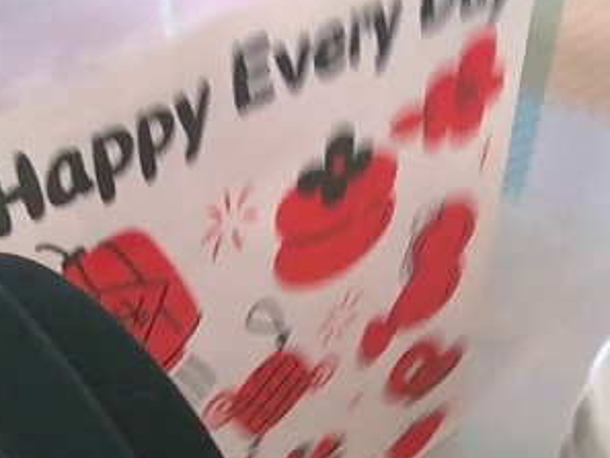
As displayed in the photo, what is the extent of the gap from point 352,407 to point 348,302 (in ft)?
0.203

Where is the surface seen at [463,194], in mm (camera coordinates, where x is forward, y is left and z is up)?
(321, -60, 13)

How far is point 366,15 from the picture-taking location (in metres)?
0.240

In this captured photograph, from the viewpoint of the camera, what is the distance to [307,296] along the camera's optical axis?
0.920 ft

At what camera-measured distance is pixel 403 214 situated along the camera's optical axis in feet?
0.984

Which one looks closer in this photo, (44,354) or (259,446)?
(44,354)

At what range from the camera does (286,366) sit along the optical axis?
29.1cm

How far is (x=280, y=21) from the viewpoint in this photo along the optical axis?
21.9 centimetres

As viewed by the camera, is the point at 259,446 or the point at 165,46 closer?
the point at 165,46

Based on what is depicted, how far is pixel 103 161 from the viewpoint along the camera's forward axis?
196 mm

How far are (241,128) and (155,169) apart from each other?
2.9 cm

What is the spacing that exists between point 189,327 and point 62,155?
7.9 cm

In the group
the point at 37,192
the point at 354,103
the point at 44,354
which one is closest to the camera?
the point at 44,354

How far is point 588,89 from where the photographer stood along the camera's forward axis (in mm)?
513

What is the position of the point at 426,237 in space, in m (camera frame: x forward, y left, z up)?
(0.317, -0.045, -0.004)

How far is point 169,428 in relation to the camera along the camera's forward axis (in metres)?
0.070

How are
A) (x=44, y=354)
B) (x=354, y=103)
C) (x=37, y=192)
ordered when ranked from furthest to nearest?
(x=354, y=103)
(x=37, y=192)
(x=44, y=354)

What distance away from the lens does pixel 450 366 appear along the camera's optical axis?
387 millimetres

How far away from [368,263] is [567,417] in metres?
0.198

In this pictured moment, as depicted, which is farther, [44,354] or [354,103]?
[354,103]

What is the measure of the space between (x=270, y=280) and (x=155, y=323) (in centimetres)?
4.5

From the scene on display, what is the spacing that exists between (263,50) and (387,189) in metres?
0.084

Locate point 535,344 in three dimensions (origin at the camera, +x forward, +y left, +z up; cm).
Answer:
(47.6, -13.1, -6.7)
